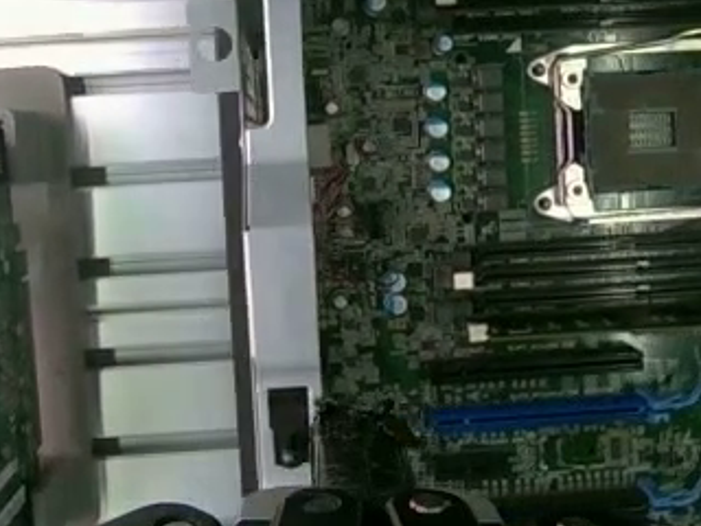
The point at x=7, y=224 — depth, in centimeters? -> Maybe 33.2 centimeters.
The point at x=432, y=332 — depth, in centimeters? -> Maybe 37.0 centimeters.
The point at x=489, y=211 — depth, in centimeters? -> Maybe 36.5 centimeters.
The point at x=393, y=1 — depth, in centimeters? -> Maybe 34.9 centimeters.
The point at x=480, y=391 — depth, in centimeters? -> Maybe 37.5 centimeters.
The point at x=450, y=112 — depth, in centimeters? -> Maybe 35.8 centimeters.
